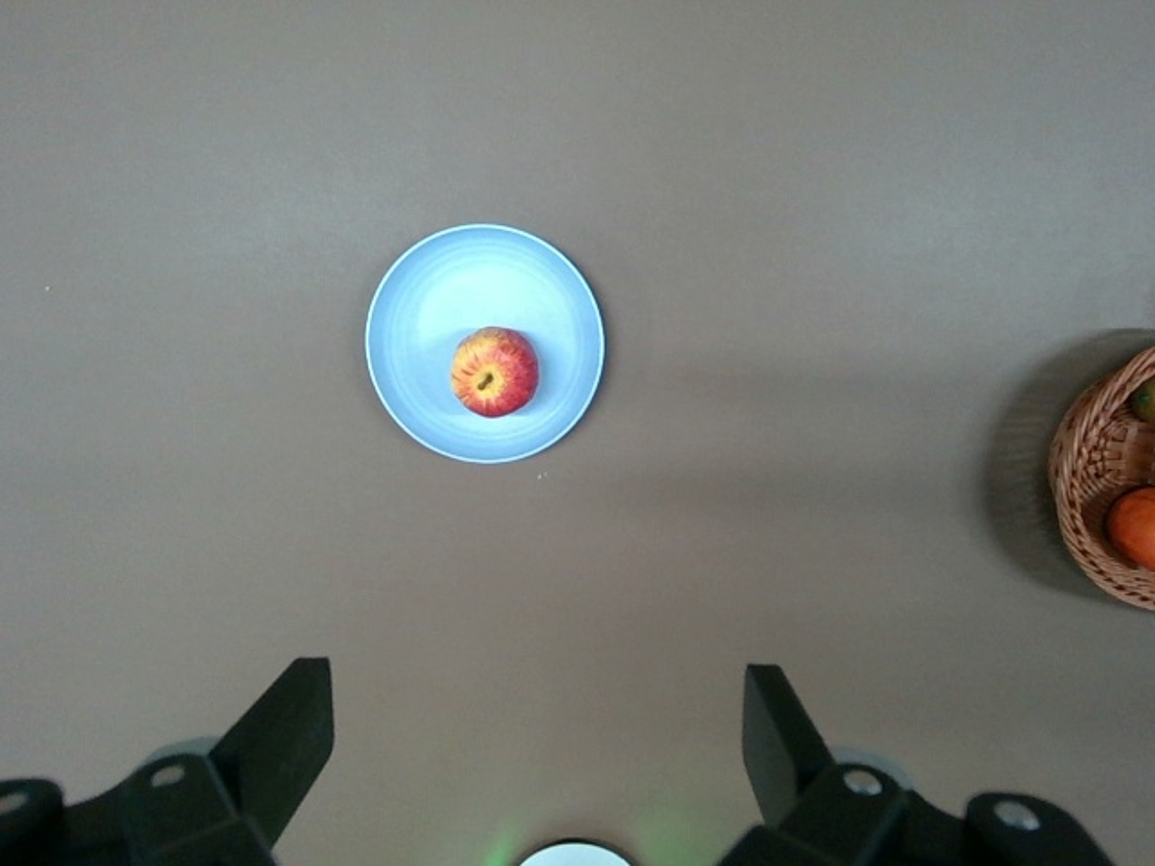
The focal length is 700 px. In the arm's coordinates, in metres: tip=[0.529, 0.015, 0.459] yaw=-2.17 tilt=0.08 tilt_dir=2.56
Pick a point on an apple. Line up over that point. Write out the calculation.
Apple: at (493, 372)
Going straight down, the gripper lands at: (570, 425)
Offset right in the image: about -0.058 m
Offset up in the image: about 0.049 m
Image right, in the arm's axes = (cos(yaw), sin(yaw)) = (cos(-2.17), sin(-2.17)) = (-0.564, -0.826)
Image up, in the arm's axes = (-sin(yaw), cos(yaw)) = (0.826, -0.564)
Move = offset right * image right + offset up * image up = -0.058 * (-0.564, -0.826) + 0.049 * (0.826, -0.564) = (0.073, 0.020) m
Goal = tip + move = (0.529, 0.015) + (0.073, 0.020) = (0.602, 0.035) m
Length of the move = sqrt(0.073^2 + 0.020^2) = 0.076 m
Lined up already (within 0.02 m)? 0.076 >= 0.02, so no
